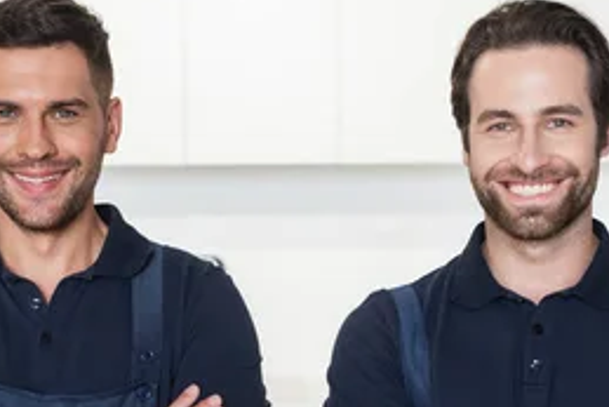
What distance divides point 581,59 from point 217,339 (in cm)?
54

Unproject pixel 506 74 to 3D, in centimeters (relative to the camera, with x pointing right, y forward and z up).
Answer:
(23, 175, 15)

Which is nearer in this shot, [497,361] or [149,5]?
[497,361]

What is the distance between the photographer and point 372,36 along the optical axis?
12.6ft

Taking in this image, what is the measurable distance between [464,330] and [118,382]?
41 cm

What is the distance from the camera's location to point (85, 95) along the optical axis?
1852 millimetres

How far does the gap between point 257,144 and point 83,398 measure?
2.12 metres

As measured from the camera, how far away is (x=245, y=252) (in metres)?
4.21

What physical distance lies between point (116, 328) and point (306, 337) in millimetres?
2407

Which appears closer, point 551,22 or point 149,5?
point 551,22

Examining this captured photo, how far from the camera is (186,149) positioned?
385cm

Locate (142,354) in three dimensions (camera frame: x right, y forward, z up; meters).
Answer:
(-0.19, 1.81, -0.18)

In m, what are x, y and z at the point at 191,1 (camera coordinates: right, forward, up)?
(-0.28, 3.82, 0.51)

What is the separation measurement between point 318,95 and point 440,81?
306 millimetres

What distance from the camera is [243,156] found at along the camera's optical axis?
3856mm

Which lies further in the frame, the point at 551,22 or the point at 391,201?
the point at 391,201

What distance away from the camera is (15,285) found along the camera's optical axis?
71.9 inches

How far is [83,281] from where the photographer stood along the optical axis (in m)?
1.83

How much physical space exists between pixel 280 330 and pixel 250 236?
27 centimetres

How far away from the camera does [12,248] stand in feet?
6.10

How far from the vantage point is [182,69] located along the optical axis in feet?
12.6
